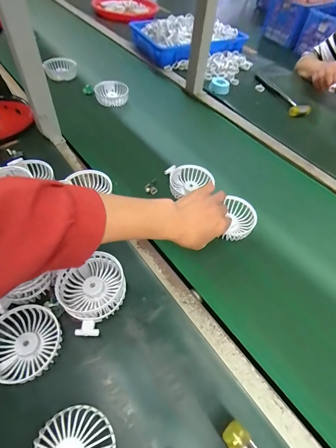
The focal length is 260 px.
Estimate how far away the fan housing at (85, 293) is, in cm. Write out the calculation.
Edges: (64, 270), (98, 335)
Physical span parallel to the image plane ≈ 10.6 cm
Span in the image = √((98 - 64)² + (335 - 270)²) = 73 px
Depth = focal length × physical span / span in the image = 260 × 10.6 / 73 = 37.8 cm
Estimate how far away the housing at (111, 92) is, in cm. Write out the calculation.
Edges: (94, 92), (128, 92)
Physical span parallel to the image plane ≈ 9.6 cm
Span in the image = 128 - 94 = 34 px
Depth = focal length × physical span / span in the image = 260 × 9.6 / 34 = 73.4 cm
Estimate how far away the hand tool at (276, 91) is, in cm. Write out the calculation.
Edges: (254, 77), (310, 112)
Physical span parallel to the image plane ≈ 19.9 cm
Span in the image = √((310 - 254)² + (112 - 77)²) = 66 px
Depth = focal length × physical span / span in the image = 260 × 19.9 / 66 = 78.4 cm
